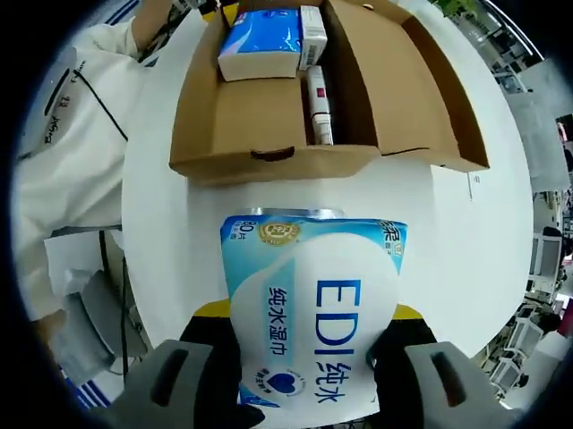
- Find the depth of the pale blue wipes pack at x=309, y=304. [millimeters]
= 69
- I want to know how far pixel x=287, y=339 is from the camera. [millimeters]
= 68
- what depth is pixel x=417, y=280 at
[millimeters]
= 222
